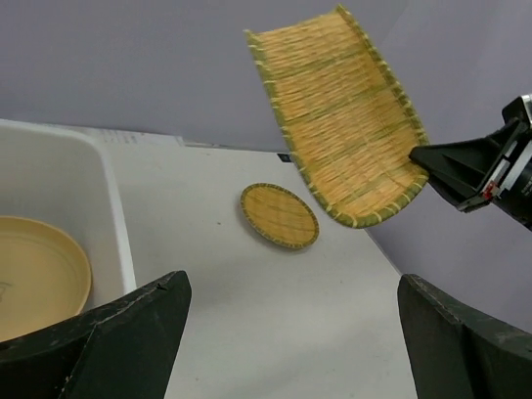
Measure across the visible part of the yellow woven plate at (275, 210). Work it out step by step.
True size ≈ 17.7 cm
Edge pixels: (241, 196), (317, 234)
Size in pixels = √((317 − 241)² + (234 − 196)²) = 85 px
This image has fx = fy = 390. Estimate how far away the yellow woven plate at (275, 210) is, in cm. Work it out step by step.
Depth = focal length × true size ÷ size in pixels = 390 × 17.7 ÷ 85 = 81.2 cm
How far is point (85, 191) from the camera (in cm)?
46.6
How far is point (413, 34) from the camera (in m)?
0.885
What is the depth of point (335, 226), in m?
0.903
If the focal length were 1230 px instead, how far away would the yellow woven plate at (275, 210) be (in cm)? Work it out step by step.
Depth = focal length × true size ÷ size in pixels = 1230 × 17.7 ÷ 85 = 256.1 cm
